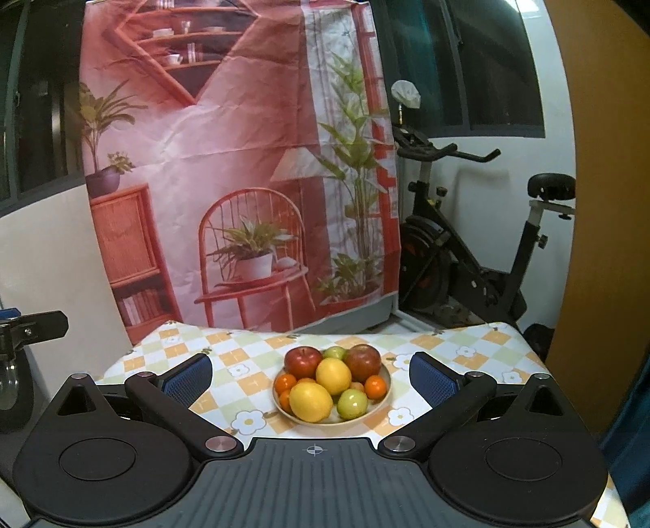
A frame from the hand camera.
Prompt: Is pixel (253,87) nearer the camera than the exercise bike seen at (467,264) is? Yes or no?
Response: Yes

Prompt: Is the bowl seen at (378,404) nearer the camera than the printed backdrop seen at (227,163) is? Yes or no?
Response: Yes

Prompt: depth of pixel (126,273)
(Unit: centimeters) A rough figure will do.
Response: Approx. 86 cm

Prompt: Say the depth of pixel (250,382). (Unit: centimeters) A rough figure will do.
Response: Approx. 53 cm

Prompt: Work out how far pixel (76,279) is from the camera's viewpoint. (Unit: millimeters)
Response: Approx. 1003 mm

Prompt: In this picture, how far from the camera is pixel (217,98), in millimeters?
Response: Approx. 852 mm

